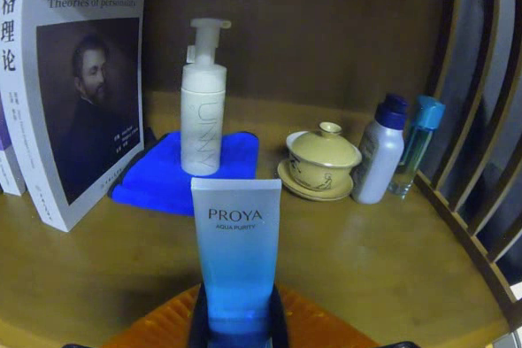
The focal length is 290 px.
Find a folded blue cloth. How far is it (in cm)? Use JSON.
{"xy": [160, 176], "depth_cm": 27.8}
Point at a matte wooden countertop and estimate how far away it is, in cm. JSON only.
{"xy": [35, 277], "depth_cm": 17.3}
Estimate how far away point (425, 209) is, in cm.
29.8
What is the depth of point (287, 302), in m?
0.117
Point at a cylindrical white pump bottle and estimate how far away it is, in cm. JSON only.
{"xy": [203, 100], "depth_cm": 25.7}
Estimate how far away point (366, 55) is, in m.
0.324
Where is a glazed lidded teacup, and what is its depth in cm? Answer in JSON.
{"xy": [320, 159], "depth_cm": 26.8}
